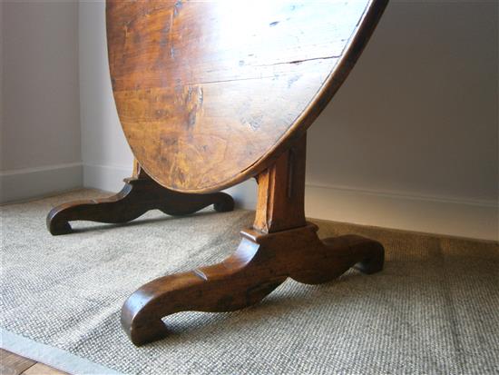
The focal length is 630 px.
which is deeper the point at (372, 179) or the curved table foot @ (247, 276)
The point at (372, 179).

How far away does the point at (216, 54) sit from the point where this was shot? No need to be exact. Spell it out.
One hundred twenty-five centimetres.

Range to the point at (43, 314)? No need to be exact. Spell it out.
One hundred twenty-one centimetres.

The point at (377, 260) — depth? No need to be exact. Spell it out.
One hundred forty-one centimetres.

Report the point-to-point distance between the point at (377, 260) and the curved table foot @ (247, 276). No need to be exact. Spell it out.
Thirty-five centimetres.

Say how far the point at (43, 314) is from the point at (216, 54). No need to be exact. Spell it out.
Sixty centimetres.

